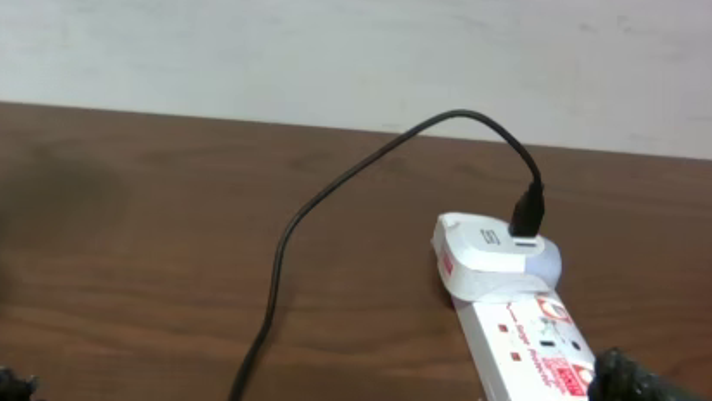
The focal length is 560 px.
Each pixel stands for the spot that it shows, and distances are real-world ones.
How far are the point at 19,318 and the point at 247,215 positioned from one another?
7.11 inches

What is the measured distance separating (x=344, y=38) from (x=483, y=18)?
0.133 m

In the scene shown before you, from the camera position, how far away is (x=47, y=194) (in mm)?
427

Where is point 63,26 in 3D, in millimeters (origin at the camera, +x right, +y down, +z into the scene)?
(-292, -174, 533)

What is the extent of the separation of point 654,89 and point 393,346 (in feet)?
1.428

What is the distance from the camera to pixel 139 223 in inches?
16.07

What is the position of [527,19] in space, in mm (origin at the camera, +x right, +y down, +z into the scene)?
(163, -173, 562)

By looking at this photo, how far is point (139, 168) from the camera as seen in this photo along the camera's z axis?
0.481 meters

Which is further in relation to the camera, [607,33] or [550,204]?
[607,33]

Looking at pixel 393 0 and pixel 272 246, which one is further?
pixel 393 0

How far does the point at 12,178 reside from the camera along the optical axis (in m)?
0.441

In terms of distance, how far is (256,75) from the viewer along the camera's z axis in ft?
1.870

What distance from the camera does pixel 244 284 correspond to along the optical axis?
365 mm

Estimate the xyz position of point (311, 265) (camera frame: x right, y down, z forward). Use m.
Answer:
(-0.032, 0.046, 0.394)

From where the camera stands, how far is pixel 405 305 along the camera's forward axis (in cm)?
37.0

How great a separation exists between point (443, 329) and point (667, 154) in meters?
0.420

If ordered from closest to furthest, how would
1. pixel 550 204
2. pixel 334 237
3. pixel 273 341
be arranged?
pixel 273 341 < pixel 334 237 < pixel 550 204

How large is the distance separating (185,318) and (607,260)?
0.315 meters

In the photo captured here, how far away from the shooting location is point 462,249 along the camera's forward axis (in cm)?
35.2

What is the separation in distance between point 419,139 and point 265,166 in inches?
7.06

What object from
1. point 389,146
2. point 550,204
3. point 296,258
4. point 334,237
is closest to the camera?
point 296,258

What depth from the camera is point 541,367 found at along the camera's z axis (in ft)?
0.977

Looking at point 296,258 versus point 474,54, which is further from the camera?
point 474,54
